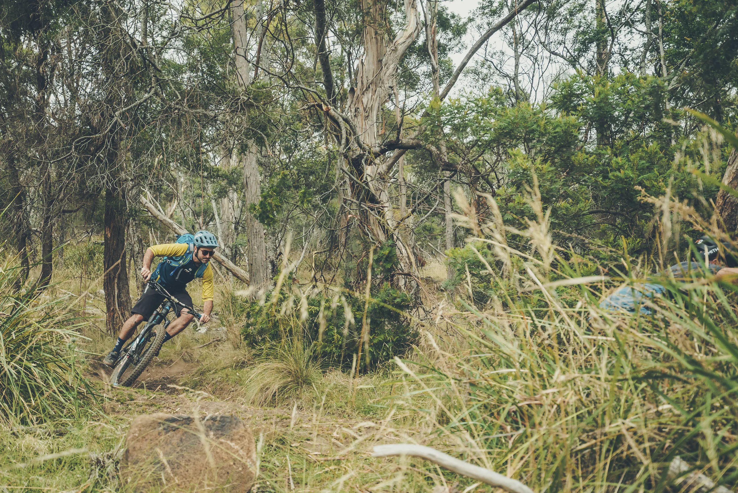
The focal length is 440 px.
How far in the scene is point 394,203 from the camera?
16469 millimetres

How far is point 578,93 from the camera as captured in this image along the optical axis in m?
6.61

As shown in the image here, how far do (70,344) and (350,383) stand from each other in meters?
2.37

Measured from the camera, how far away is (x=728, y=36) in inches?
240

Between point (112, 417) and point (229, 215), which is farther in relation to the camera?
point (229, 215)

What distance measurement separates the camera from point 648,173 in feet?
18.1

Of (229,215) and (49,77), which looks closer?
(49,77)

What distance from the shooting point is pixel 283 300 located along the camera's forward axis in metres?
5.82

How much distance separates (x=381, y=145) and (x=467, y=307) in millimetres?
4115

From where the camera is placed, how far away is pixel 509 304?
2.33 meters

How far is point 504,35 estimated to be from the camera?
2047 cm

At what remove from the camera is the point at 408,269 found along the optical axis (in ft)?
19.4

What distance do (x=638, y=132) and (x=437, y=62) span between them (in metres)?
8.84

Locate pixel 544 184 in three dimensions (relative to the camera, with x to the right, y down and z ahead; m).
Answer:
(2.38, -0.84, 6.02)

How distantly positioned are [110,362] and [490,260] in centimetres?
471

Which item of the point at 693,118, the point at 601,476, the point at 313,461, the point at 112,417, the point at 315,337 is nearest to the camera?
the point at 601,476

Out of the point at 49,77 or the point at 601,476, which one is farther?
the point at 49,77

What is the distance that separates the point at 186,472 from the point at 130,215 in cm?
570

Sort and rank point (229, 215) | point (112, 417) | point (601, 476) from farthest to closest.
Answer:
point (229, 215)
point (112, 417)
point (601, 476)

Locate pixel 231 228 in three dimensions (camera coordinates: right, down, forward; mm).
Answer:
(-5481, -724, 17719)

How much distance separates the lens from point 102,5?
5.64 metres

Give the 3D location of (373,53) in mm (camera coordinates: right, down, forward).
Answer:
(78, -3138, 7234)

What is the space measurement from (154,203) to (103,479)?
7.39 m
